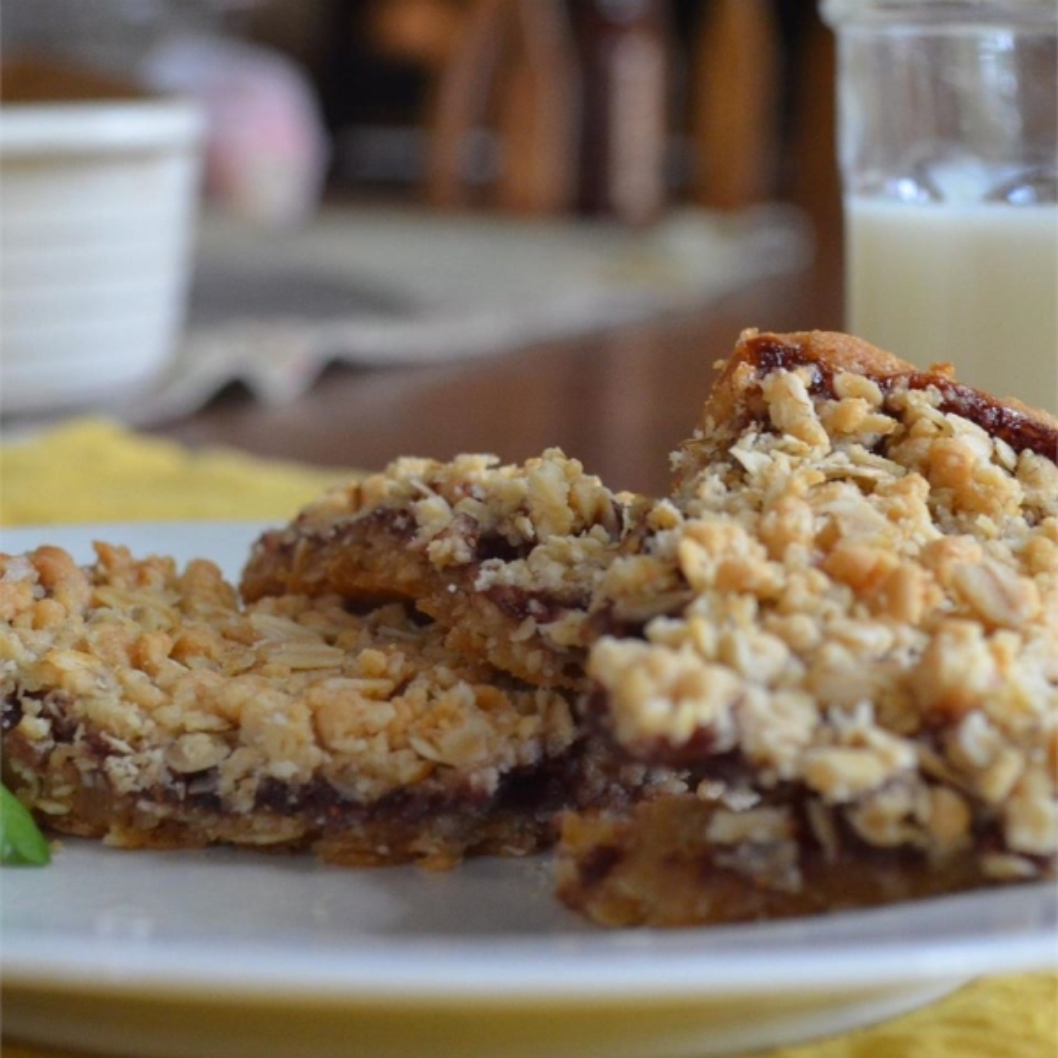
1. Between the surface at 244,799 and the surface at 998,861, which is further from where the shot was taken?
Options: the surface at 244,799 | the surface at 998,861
the surface at 244,799
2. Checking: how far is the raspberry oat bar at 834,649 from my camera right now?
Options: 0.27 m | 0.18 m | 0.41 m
0.27 m
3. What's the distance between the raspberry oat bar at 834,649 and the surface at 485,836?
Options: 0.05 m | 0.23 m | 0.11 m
0.05 m
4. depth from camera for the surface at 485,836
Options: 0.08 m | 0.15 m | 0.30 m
0.30 m
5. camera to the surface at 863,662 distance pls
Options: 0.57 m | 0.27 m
0.27 m
